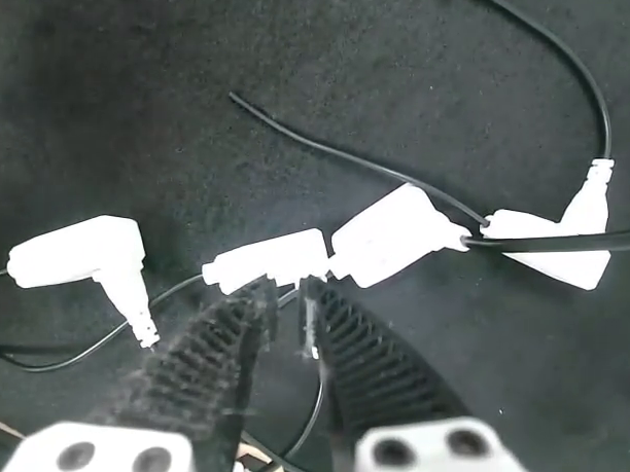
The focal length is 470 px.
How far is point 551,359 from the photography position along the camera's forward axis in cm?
25.6

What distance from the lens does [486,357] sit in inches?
9.98

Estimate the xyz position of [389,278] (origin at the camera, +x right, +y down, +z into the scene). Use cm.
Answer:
(3.8, 2.1, 23.9)

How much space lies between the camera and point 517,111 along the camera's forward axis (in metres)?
0.221

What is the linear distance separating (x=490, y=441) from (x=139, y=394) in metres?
0.063

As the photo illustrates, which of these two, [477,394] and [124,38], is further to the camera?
[477,394]

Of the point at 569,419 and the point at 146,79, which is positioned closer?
the point at 146,79

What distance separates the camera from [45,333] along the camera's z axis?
9.17 inches

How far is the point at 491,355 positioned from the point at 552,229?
0.253 ft

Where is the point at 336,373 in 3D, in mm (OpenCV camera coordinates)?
(4, 28, 97)

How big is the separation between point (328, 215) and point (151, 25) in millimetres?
116

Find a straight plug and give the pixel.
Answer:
(265,260)

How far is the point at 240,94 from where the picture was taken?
0.694ft

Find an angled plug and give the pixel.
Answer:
(79, 254)

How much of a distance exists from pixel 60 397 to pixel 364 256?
17.3 cm

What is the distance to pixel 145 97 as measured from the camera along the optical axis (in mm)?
209

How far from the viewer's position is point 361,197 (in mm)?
227

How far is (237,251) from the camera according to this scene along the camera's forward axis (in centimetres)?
21.8
